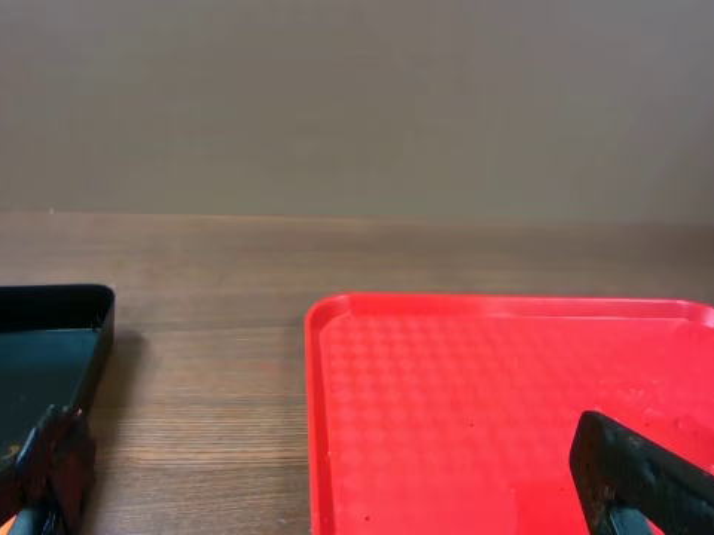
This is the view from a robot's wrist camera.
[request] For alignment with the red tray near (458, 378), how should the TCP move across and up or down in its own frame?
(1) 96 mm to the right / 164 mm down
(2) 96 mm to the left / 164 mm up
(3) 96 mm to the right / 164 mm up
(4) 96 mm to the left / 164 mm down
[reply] 1
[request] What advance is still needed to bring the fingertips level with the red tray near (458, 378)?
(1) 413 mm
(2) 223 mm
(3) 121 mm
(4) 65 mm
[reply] 2
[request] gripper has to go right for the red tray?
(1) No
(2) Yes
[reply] 2
